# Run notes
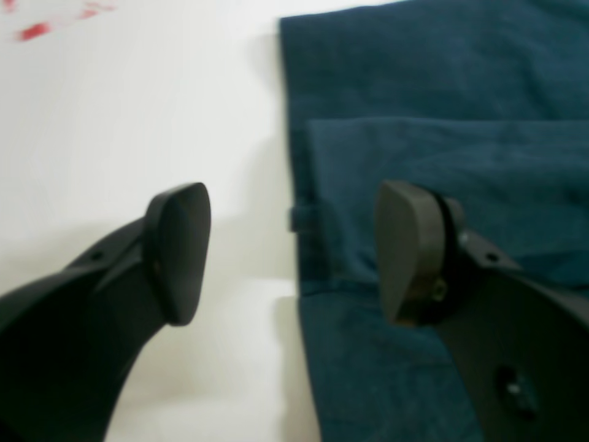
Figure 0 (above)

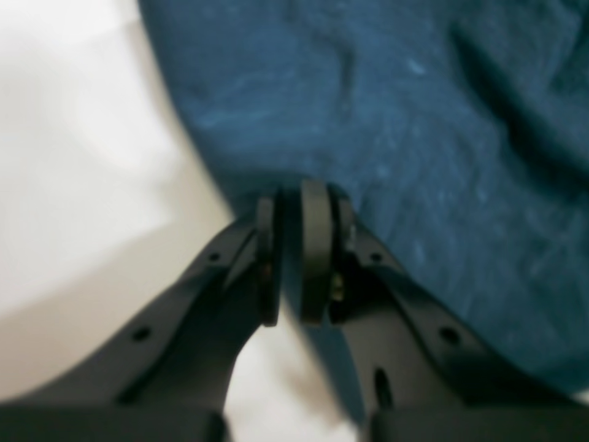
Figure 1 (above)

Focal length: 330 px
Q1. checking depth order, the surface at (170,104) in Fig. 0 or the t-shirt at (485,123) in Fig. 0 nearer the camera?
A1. t-shirt at (485,123) in Fig. 0

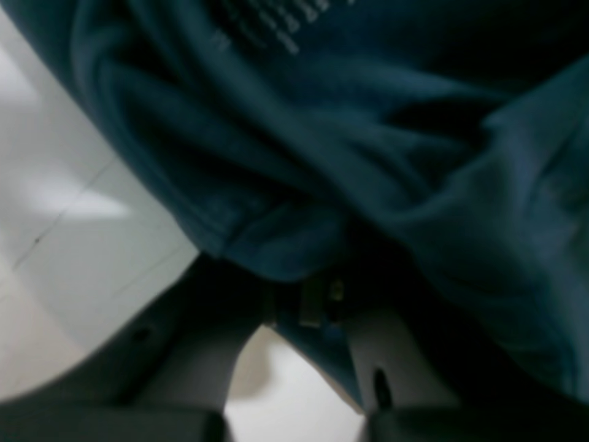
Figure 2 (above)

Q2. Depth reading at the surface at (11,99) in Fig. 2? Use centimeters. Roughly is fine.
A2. 10

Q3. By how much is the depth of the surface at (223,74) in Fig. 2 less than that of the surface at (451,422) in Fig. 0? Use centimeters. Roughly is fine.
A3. 6

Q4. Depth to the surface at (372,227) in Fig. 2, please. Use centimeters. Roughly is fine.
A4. 9

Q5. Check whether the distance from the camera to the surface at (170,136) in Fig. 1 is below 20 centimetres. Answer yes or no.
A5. yes

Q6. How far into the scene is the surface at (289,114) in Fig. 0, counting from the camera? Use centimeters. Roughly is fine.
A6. 18

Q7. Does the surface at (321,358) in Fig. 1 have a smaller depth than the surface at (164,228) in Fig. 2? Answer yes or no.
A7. no

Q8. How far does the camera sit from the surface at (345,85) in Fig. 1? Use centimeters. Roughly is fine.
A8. 13

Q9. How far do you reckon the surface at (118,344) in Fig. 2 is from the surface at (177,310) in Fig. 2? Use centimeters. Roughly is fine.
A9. 1

